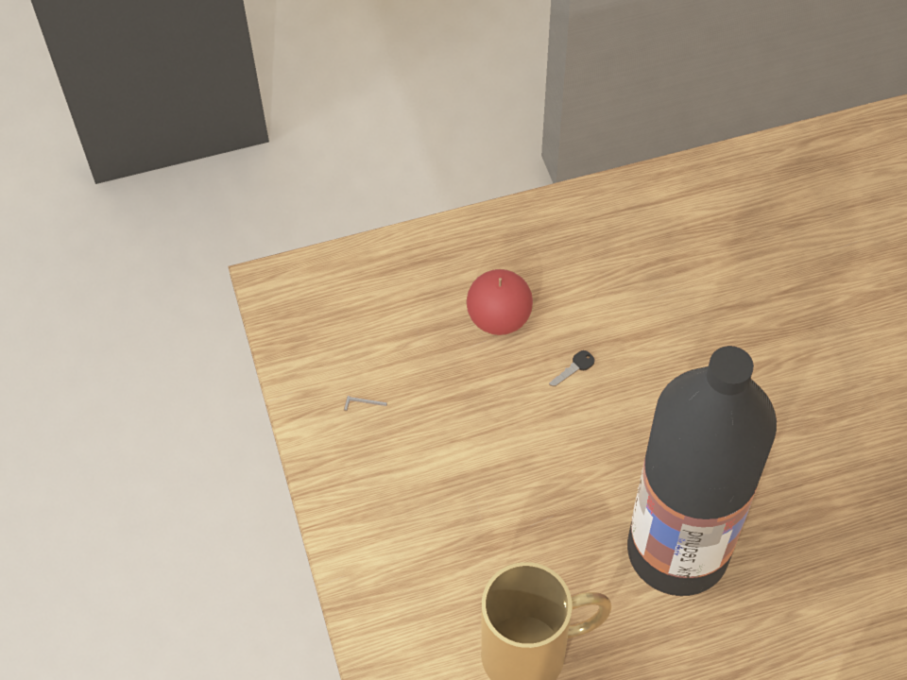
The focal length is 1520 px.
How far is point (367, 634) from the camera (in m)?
1.26
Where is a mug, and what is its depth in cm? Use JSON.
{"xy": [529, 619], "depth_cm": 126.1}
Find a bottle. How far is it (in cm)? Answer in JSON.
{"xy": [700, 474], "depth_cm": 108.1}
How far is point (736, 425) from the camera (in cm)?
105.5
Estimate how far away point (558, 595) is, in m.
1.19
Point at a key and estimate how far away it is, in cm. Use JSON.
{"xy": [576, 365], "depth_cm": 138.7}
